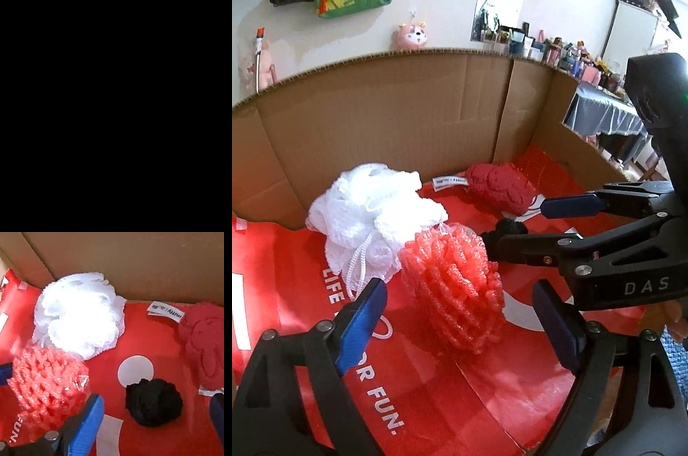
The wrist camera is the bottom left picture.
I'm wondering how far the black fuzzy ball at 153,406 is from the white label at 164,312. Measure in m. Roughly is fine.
0.08 m

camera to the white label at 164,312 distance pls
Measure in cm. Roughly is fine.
16 cm

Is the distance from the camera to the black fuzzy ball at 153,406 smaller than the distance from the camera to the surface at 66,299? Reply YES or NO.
YES

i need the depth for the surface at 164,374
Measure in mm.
156 mm

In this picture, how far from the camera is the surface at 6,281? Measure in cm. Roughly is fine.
23 cm

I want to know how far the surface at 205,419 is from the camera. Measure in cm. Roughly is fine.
12 cm

